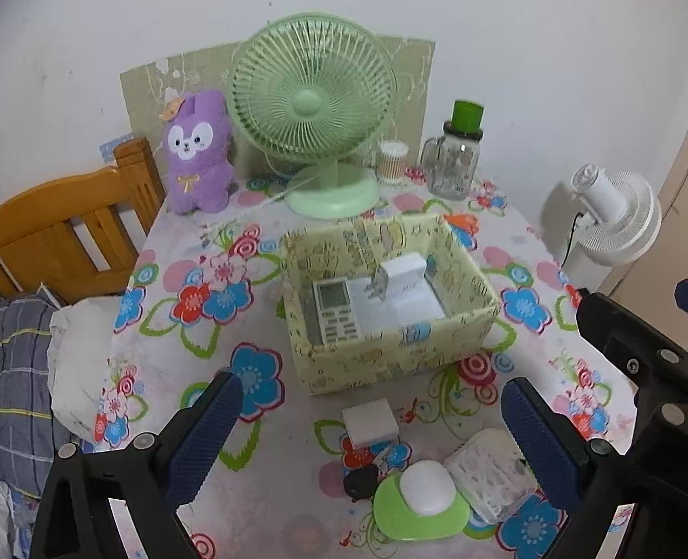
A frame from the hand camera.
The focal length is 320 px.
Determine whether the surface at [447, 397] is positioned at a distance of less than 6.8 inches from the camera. No.
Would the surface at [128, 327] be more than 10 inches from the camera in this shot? Yes.
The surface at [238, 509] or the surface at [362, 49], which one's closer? The surface at [238, 509].
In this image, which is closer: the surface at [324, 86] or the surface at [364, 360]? The surface at [364, 360].
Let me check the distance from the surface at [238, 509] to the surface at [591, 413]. 16.5 inches.
